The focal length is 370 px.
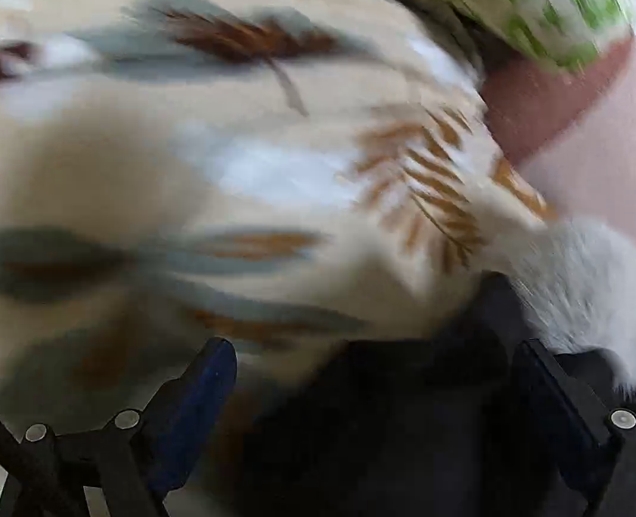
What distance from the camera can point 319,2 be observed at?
0.709 feet

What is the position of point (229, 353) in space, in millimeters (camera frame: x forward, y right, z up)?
(109, -28, -29)

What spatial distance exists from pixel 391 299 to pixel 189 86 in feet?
0.498

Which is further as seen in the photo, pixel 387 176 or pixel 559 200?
pixel 559 200

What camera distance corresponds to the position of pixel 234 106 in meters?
0.174

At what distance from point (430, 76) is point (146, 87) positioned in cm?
21.2

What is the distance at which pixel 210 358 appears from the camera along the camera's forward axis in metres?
0.100

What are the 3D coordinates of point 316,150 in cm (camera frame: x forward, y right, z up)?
(18.7, -0.1, 5.6)

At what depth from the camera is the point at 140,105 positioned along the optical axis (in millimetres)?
150

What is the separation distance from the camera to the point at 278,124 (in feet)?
0.591

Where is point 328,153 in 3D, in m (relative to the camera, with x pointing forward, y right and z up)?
(0.190, 0.005, 0.056)

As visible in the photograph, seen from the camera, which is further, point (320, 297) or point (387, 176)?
point (387, 176)

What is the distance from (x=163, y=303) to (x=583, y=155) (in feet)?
1.297

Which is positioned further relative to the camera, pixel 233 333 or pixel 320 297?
pixel 320 297

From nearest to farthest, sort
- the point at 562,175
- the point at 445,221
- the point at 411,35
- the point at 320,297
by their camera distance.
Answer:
the point at 320,297 → the point at 445,221 → the point at 411,35 → the point at 562,175

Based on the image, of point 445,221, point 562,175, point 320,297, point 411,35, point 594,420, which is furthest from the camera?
point 562,175

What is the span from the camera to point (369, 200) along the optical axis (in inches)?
7.85

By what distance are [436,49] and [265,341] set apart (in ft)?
0.911

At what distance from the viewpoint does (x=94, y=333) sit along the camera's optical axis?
115 mm

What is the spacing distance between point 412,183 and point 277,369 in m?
0.140

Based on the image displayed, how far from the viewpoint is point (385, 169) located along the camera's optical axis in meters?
0.211

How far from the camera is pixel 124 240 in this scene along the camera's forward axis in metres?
0.130

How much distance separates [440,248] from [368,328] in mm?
77
